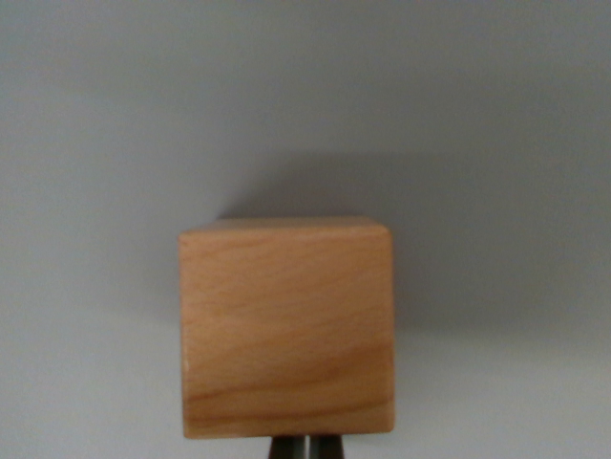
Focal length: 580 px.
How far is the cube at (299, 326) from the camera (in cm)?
11.3
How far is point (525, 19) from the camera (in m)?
0.15
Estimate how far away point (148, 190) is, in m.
0.16
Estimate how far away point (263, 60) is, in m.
0.15
